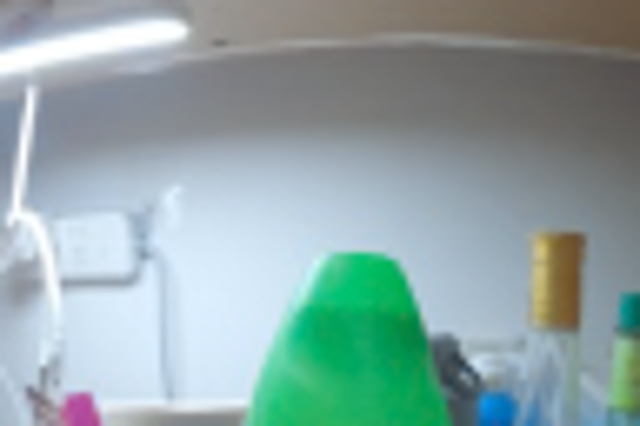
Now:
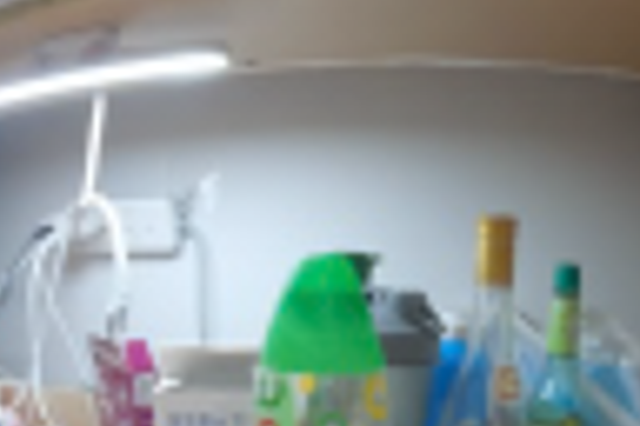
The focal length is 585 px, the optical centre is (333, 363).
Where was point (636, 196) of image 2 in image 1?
out of view
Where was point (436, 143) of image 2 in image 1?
[442, 144]
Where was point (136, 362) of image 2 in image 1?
[80, 423]
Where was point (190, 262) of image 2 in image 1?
[150, 291]
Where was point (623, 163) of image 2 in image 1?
out of view
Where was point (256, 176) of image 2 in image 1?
[228, 186]
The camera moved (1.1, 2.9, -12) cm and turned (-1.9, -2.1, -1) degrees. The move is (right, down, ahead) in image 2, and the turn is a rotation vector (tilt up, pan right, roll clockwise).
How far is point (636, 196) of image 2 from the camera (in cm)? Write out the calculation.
Same point in image 1: out of view, so can't triangulate
Depth ≈ 62.6 cm
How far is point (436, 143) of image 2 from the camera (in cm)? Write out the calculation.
Same point in image 1: (442, 144)
Lens distortion: too large to triangulate
Depth ≈ 67.1 cm
